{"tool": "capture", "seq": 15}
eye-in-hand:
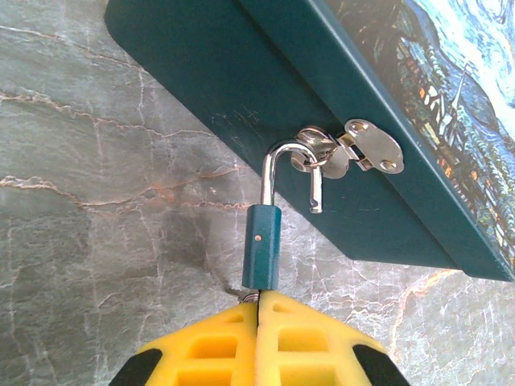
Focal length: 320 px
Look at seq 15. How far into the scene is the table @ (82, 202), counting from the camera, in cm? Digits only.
10

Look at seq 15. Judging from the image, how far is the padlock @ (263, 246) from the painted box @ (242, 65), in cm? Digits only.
5

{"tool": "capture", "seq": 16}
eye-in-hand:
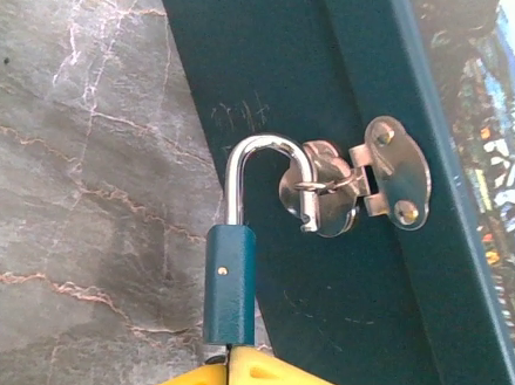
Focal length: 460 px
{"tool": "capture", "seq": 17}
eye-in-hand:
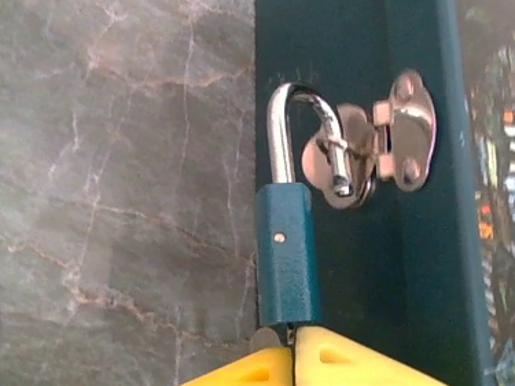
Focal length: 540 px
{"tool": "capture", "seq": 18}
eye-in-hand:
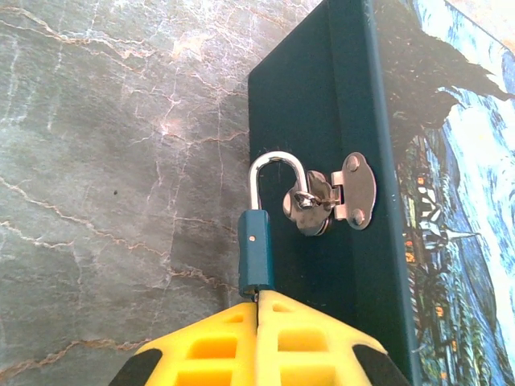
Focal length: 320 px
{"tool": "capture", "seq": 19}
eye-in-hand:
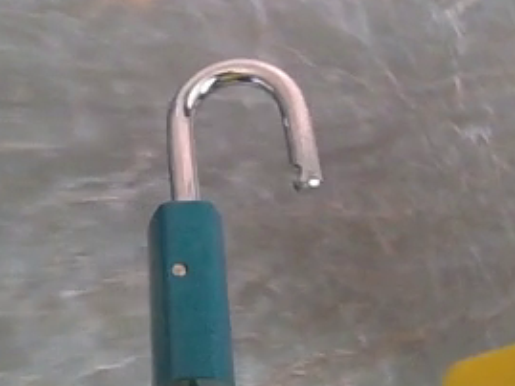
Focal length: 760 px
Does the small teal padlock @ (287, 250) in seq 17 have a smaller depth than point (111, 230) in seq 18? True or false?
True

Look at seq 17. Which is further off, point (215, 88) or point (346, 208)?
point (215, 88)

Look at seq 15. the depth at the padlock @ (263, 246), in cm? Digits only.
9

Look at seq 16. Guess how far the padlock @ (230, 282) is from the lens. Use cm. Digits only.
9

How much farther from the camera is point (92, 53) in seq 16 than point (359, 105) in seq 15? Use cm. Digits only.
5

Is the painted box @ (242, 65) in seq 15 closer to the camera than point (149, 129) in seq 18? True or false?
True

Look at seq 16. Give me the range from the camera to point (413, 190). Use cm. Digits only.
9

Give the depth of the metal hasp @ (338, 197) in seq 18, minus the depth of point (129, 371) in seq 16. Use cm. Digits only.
-2

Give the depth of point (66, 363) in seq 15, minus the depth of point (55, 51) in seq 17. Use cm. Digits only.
-4

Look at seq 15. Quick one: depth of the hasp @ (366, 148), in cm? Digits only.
9

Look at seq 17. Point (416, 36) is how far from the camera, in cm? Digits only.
10

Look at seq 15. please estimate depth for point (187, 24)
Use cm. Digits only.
9

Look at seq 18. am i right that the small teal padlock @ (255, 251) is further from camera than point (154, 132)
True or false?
False

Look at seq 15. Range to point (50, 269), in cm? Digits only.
10

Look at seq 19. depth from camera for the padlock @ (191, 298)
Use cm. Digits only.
9

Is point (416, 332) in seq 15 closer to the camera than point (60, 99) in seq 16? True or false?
False

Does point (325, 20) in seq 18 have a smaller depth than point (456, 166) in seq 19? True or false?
True

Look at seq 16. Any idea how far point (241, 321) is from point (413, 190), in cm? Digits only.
4

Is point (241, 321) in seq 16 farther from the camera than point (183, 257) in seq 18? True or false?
False

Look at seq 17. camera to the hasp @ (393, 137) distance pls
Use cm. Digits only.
10

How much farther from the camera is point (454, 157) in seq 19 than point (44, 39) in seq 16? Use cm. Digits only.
28

